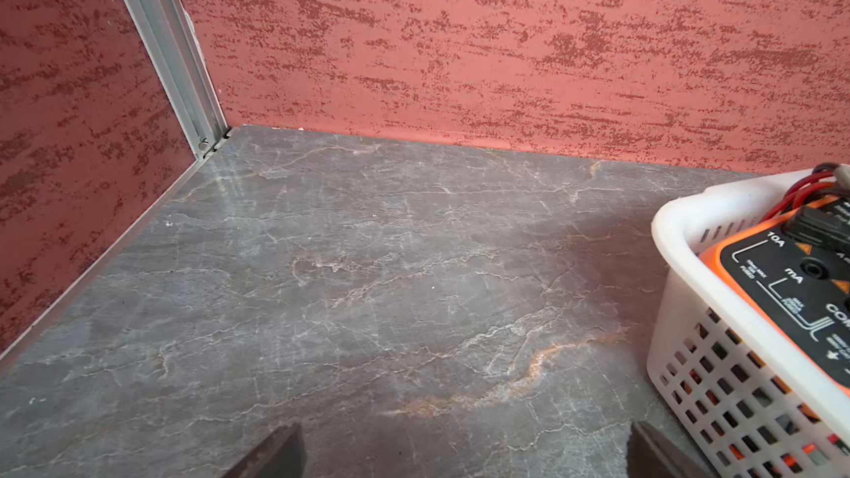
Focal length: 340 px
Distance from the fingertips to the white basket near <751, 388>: 0.127 m.
